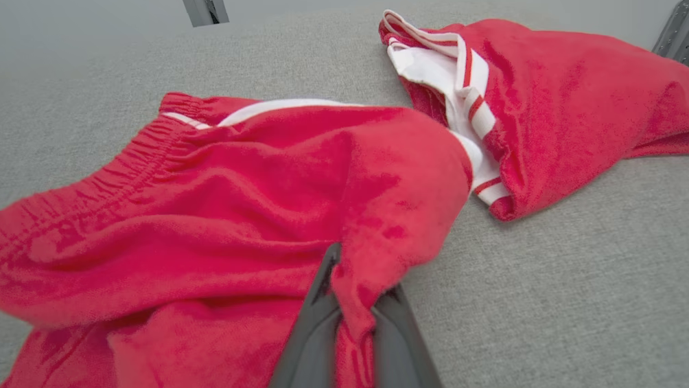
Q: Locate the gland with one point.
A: no gland in this image
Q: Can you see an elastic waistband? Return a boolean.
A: true
